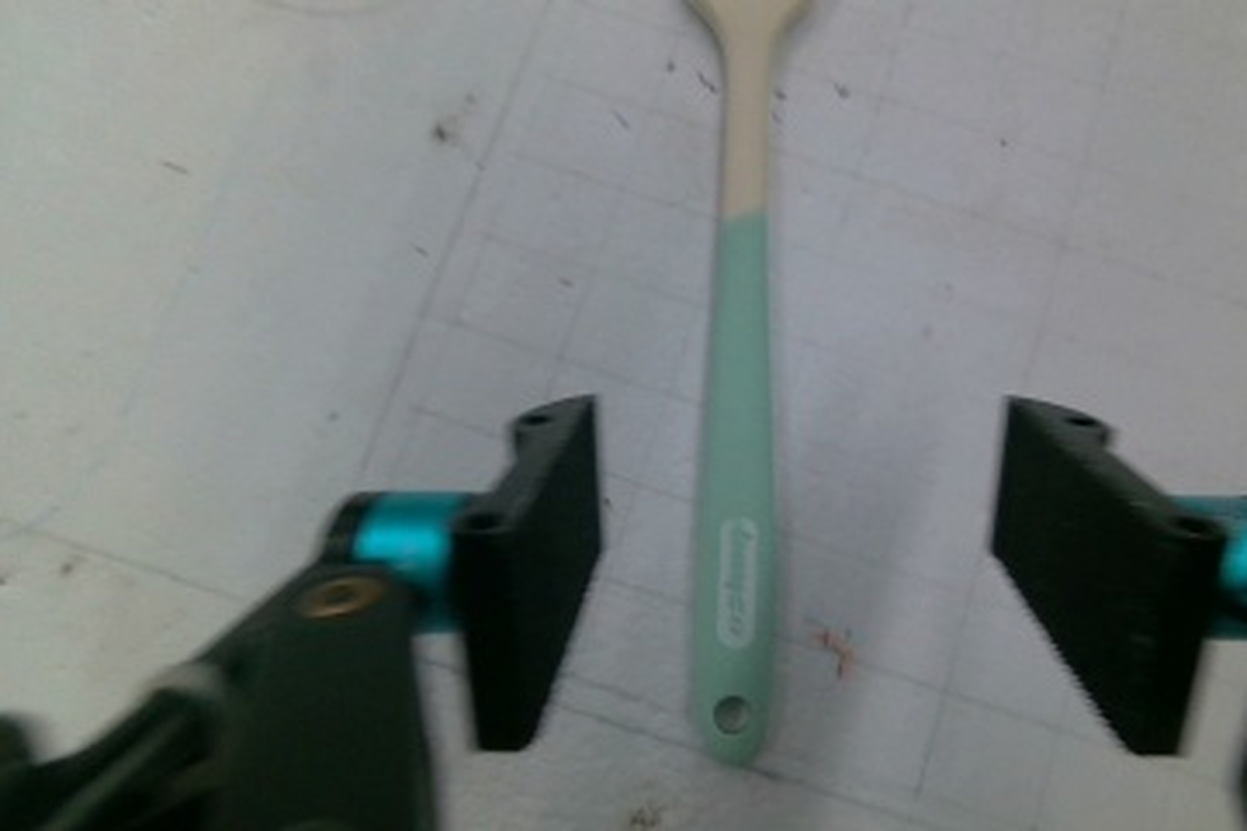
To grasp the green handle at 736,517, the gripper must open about 1.5cm.
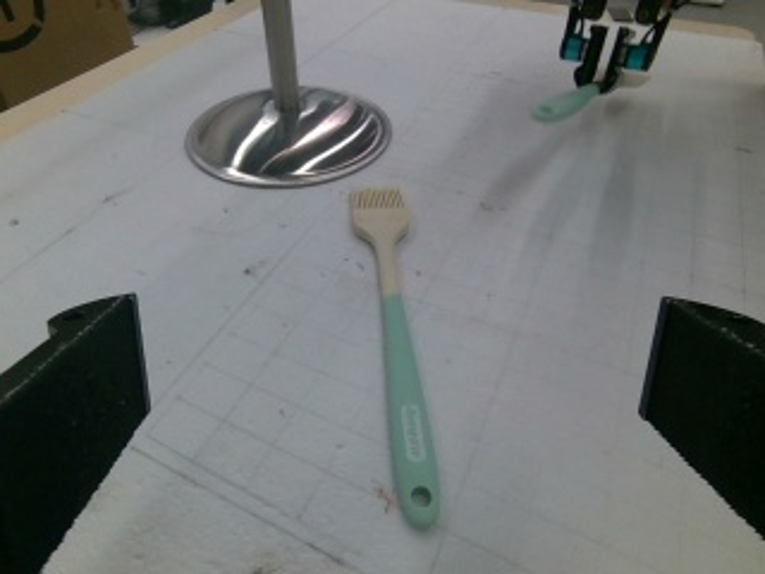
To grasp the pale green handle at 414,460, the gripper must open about 1.5cm.
